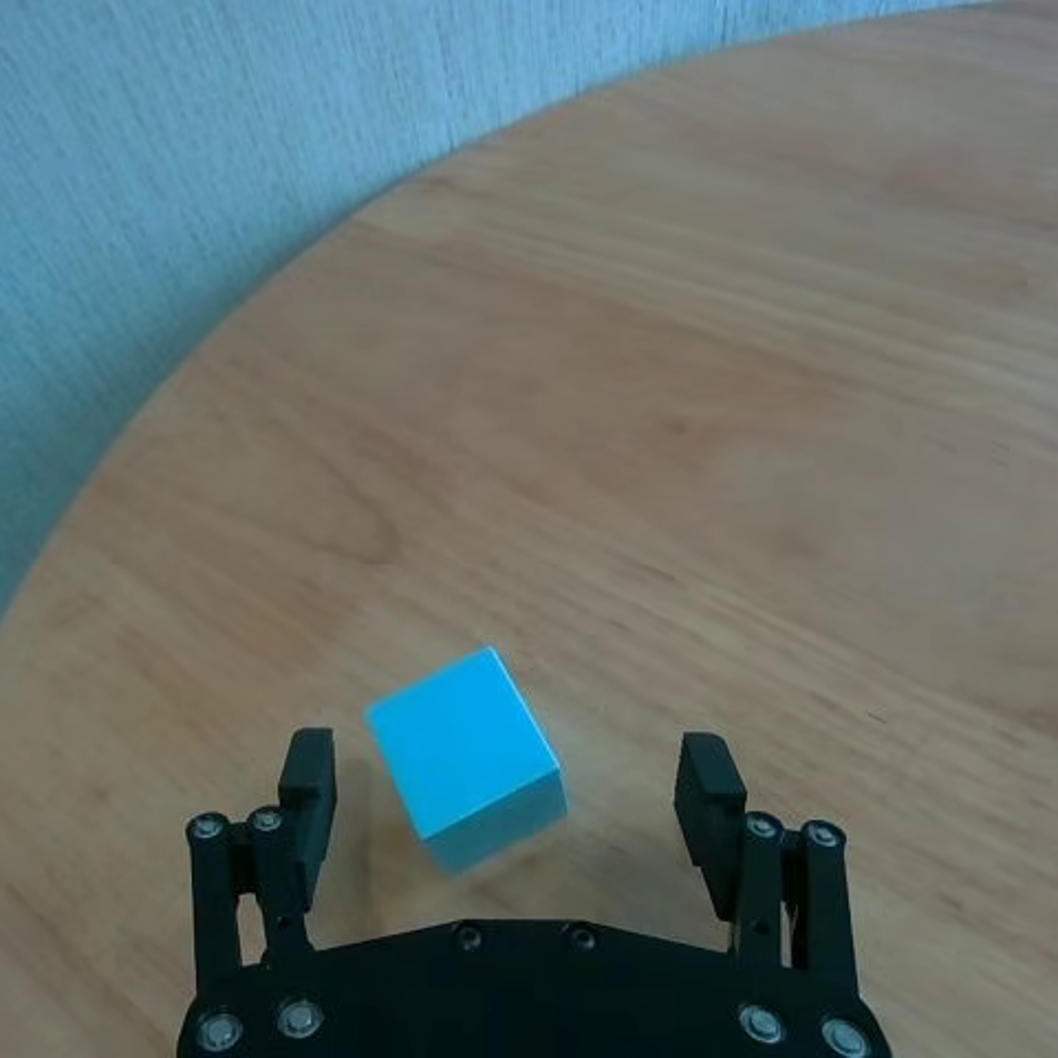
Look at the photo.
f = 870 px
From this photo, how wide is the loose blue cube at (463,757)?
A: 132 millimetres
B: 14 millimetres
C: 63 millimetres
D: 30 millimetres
D: 30 millimetres

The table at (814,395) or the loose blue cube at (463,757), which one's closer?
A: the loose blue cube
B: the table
A: the loose blue cube

